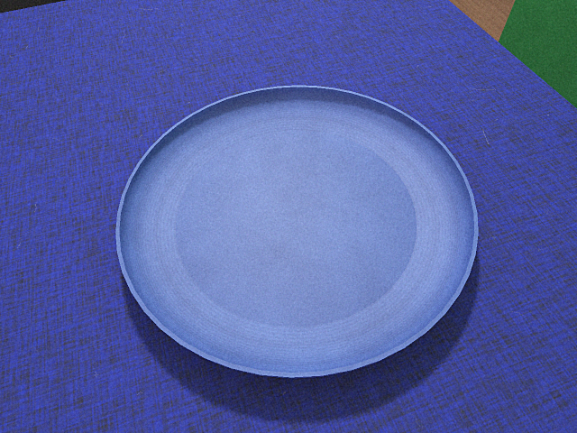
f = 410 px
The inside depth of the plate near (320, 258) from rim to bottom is 1.7 centimeters.
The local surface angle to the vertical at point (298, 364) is 58°.
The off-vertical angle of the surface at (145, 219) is 66°.
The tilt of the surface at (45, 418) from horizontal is 0°.
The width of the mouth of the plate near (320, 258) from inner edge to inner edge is 21.1 centimeters.
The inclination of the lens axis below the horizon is 54°.
